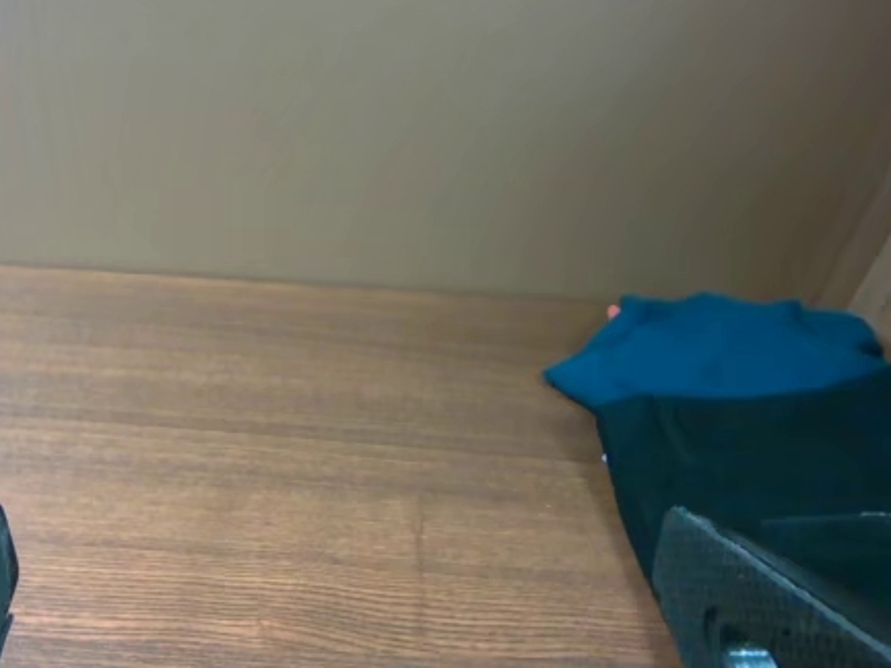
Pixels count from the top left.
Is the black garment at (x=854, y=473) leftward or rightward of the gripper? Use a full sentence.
The side of the gripper that the black garment at (x=854, y=473) is on is the right.
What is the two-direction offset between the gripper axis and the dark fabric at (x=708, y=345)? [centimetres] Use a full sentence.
To line the gripper up with the dark fabric at (x=708, y=345) in its own frame, it should move 24.8 centimetres right and 15.4 centimetres down.
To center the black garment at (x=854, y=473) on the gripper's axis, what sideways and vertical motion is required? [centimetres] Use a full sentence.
The alignment correction needed for the black garment at (x=854, y=473) in the gripper's frame is 28.7 centimetres right and 17.9 centimetres down.
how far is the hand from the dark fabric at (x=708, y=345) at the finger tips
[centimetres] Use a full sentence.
The separation between the fingertips and the dark fabric at (x=708, y=345) measures 44.7 centimetres.
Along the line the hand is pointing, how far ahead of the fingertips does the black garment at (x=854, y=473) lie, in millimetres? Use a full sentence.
Counting only the direction the gripper points, the black garment at (x=854, y=473) is ahead of the jaw tips by 233 millimetres.
